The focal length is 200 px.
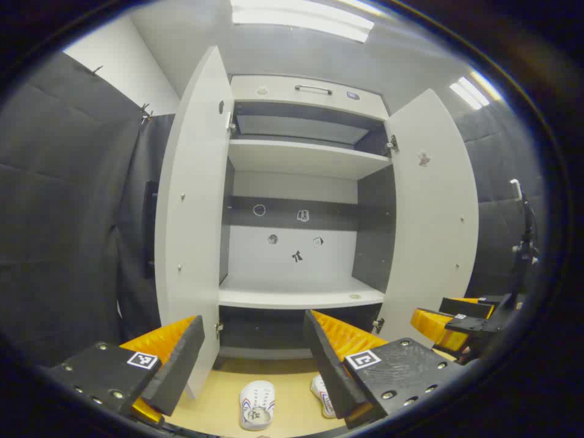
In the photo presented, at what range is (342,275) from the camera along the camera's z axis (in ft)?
2.37

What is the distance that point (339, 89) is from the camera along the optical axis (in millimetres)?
524

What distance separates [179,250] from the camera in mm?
198

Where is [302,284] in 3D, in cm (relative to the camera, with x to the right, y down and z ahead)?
(4.2, 24.5, 61.3)

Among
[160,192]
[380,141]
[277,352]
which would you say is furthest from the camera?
[380,141]

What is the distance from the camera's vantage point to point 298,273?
2.261 ft

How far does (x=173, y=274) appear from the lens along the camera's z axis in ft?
0.59

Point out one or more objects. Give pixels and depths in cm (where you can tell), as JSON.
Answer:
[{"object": "dark stand", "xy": [525, 244]}, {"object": "shoe cabinet", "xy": [299, 295], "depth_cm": 49.8}]

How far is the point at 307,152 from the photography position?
1.670 feet

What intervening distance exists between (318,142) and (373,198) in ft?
1.13

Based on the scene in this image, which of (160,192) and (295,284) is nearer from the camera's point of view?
(160,192)

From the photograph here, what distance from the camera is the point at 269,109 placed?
1.761 feet

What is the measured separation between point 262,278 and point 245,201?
0.32 meters

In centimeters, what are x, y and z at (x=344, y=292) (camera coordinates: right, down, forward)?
(16.6, 24.5, 52.8)

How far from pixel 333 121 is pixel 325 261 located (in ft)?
1.89

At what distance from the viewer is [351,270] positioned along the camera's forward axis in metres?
0.73

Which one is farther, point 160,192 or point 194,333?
point 160,192

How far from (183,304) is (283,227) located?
506 millimetres
